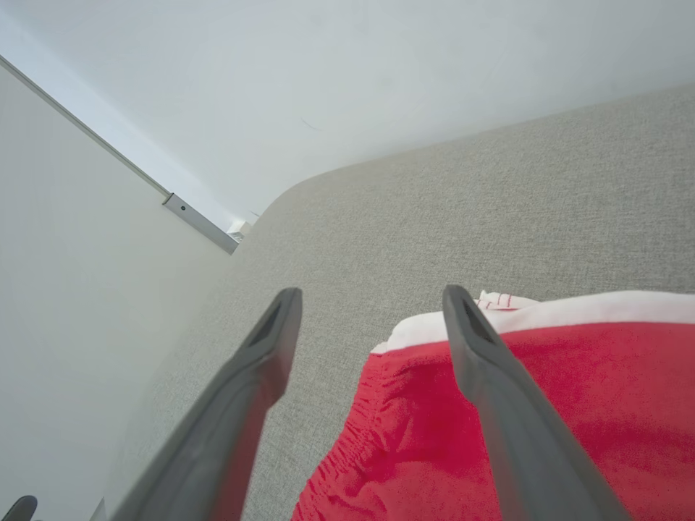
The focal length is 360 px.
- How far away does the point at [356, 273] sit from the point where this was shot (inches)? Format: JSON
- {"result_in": 12.9}
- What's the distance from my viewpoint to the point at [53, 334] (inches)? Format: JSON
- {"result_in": 34.6}
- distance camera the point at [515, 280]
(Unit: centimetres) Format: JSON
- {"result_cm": 20.3}
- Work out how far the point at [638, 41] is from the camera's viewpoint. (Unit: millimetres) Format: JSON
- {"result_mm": 331}
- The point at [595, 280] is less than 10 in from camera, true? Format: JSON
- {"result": true}
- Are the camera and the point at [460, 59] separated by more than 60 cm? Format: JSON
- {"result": false}
